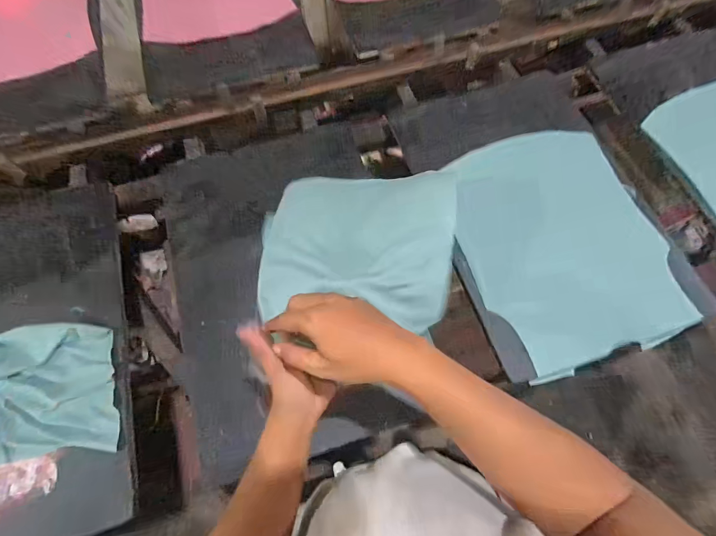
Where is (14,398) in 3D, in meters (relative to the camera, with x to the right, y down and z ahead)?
(-0.523, 0.199, 0.541)

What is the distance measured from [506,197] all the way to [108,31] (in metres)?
1.769

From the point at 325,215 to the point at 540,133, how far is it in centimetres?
55.0

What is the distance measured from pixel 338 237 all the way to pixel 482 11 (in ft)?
2.476

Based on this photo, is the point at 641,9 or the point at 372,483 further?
the point at 641,9

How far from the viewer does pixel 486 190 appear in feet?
2.717

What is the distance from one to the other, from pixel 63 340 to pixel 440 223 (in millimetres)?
652

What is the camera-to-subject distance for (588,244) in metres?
0.713

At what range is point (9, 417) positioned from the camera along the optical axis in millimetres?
537

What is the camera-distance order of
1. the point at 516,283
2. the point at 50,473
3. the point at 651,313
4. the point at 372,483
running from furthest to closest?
the point at 516,283, the point at 651,313, the point at 50,473, the point at 372,483

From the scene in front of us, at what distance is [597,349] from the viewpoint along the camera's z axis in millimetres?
692

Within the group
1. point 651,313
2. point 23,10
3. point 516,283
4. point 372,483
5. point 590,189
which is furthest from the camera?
point 23,10

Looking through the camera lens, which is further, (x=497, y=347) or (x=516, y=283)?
(x=516, y=283)

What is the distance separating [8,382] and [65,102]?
625 millimetres

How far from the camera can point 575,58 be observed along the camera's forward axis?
833 mm

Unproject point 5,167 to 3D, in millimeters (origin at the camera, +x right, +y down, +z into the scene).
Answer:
(-697, -199, 701)

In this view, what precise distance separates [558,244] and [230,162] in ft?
2.296

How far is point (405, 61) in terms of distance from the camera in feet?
2.879

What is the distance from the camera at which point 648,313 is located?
25.34 inches

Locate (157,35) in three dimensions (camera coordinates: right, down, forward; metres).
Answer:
(-0.491, -0.573, 0.872)

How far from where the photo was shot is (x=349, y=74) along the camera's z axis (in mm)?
867

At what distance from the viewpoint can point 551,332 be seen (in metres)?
0.750

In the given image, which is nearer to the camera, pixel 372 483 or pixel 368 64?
pixel 372 483
